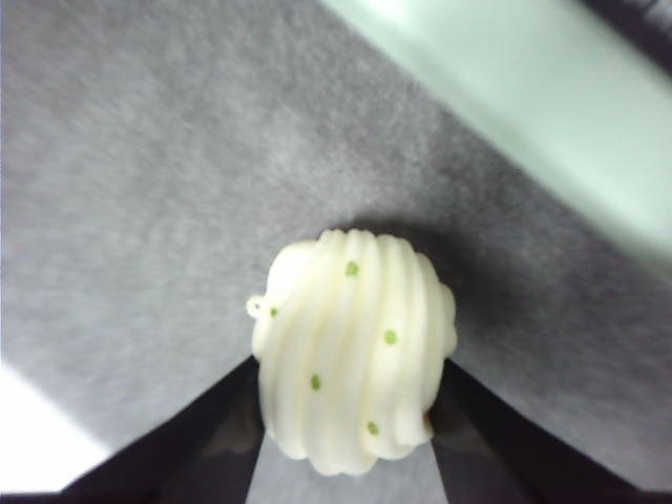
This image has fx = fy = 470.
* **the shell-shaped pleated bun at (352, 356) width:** 4 centimetres
